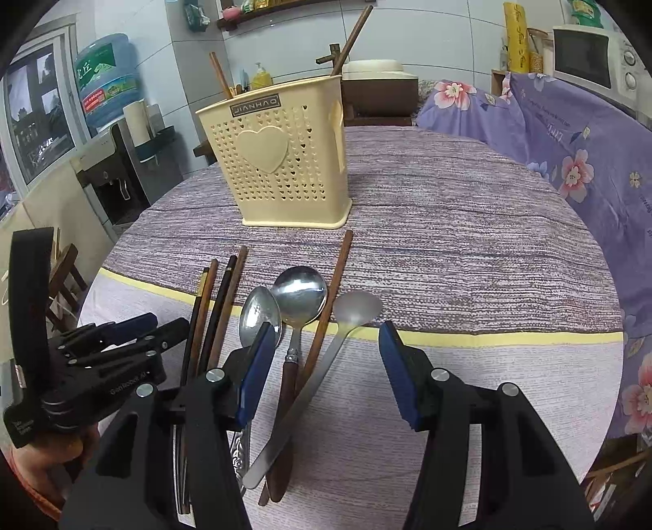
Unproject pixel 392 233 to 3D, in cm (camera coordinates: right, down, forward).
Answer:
(6.7, -3.0, 25.0)

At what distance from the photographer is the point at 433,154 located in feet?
1.262

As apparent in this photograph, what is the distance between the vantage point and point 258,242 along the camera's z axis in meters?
0.274

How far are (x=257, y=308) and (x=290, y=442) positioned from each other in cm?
10.1

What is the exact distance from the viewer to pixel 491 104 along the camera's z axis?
1.752 ft

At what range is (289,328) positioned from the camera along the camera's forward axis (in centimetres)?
19.0

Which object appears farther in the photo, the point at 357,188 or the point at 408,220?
the point at 357,188

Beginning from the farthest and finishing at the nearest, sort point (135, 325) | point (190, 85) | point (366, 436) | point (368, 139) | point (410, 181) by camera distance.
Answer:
point (190, 85) > point (368, 139) > point (410, 181) > point (135, 325) > point (366, 436)

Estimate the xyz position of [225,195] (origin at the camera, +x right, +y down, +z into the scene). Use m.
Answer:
(-0.170, -0.114, 0.385)

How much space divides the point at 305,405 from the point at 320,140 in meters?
0.205

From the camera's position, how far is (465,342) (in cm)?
15.3

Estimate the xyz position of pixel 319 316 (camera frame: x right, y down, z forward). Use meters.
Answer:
(-0.006, 0.042, 0.193)

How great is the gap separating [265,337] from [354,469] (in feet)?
0.317

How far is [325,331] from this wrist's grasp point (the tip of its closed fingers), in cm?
5.5

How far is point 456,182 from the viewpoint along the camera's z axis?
0.306m

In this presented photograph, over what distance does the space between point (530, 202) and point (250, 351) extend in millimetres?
367

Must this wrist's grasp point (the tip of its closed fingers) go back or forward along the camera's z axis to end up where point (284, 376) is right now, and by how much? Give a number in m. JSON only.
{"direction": "forward", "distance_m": 0.023}

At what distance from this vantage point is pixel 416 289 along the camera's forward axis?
197mm

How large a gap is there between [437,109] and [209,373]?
2.673 feet

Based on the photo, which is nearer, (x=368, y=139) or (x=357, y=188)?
(x=357, y=188)

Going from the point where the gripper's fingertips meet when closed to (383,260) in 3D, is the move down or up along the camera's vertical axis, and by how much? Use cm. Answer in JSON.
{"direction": "up", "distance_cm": 3.9}

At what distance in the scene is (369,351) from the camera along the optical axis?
0.165m

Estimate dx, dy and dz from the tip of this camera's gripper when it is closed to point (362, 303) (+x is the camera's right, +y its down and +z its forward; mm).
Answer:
(27, -5, 66)

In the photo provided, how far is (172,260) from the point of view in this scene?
0.280 m

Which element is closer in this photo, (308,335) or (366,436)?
(366,436)

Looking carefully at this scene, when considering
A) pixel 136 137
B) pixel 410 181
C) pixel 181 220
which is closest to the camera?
pixel 410 181

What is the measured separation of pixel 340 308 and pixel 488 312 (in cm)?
12.0
